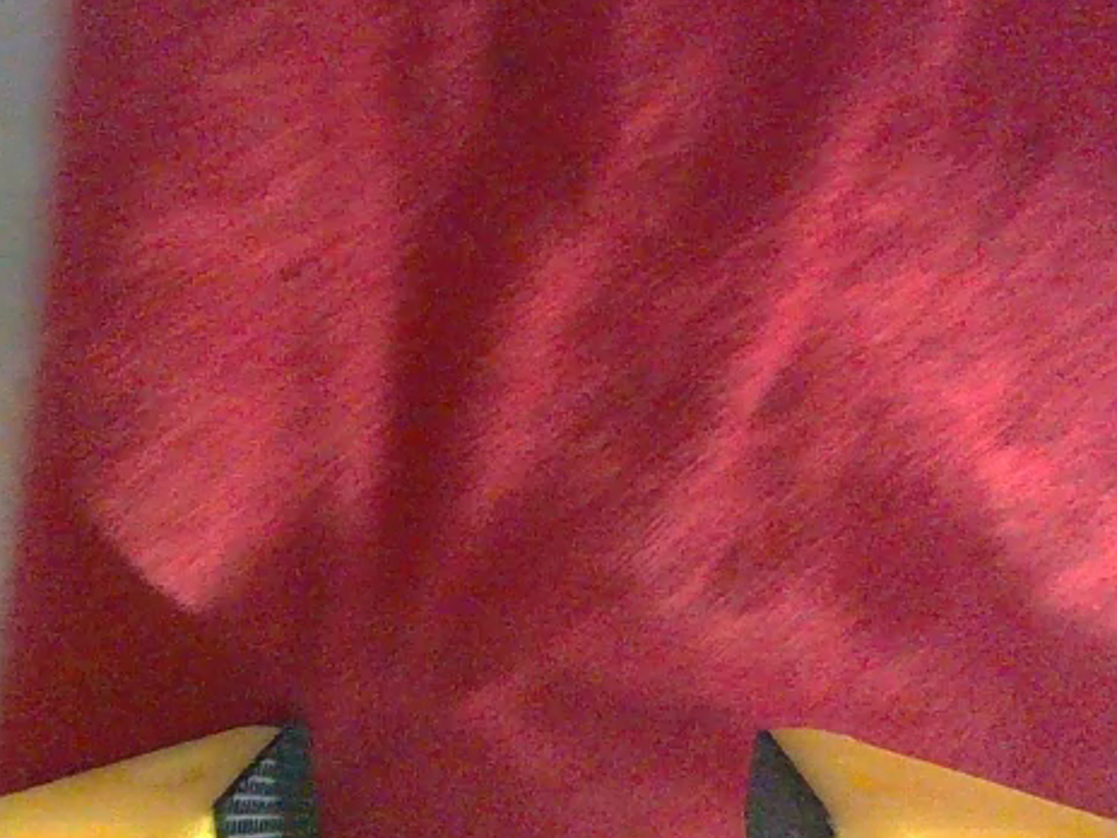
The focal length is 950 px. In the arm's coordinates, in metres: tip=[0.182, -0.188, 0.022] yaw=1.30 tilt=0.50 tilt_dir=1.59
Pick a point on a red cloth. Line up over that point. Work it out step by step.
Red cloth: at (655, 302)
Going straight down, the gripper lands at: (520, 709)
Error right in the image ≈ 0.015 m
Error up in the image ≈ 0.040 m
Image right, in the arm's axes = (cos(yaw), sin(yaw)) = (cos(1.30), sin(1.30)) = (0.267, 0.964)
Image up, in the arm's axes = (-sin(yaw), cos(yaw)) = (-0.964, 0.267)
Move = error right · image right + error up · image up = 0.015 · (0.267, 0.964) + 0.040 · (-0.964, 0.267) = (-0.035, 0.025) m
Goal = tip + move = (0.182, -0.188) + (-0.035, 0.025) = (0.147, -0.163) m
Distance to move = √((-0.035)² + 0.025²) = 0.043 m
Lined up before moving (within 0.02 m)? 0.043 ≥ 0.02, so no
